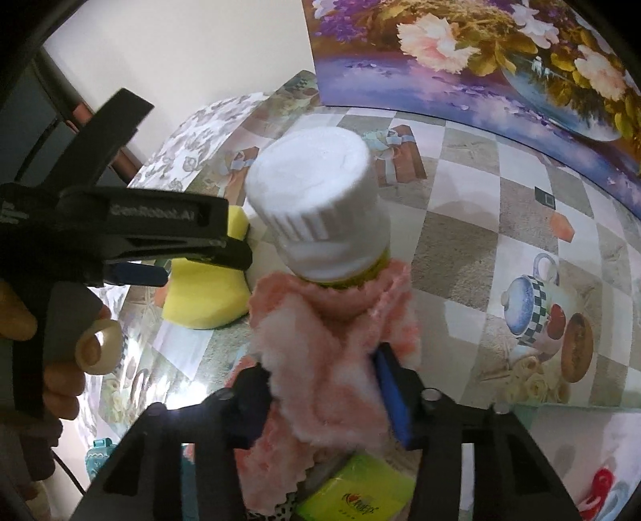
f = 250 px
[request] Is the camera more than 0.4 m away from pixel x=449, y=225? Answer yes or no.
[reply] no
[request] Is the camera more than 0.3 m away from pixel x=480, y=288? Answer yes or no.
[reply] no
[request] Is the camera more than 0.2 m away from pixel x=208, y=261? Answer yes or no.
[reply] no
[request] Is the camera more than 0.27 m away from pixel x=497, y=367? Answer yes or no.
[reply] no
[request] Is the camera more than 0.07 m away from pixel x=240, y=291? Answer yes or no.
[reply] yes
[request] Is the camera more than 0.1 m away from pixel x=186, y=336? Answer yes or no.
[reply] yes
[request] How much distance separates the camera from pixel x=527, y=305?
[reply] around 0.129 m
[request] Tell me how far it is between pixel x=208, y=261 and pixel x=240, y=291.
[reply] around 0.040 m
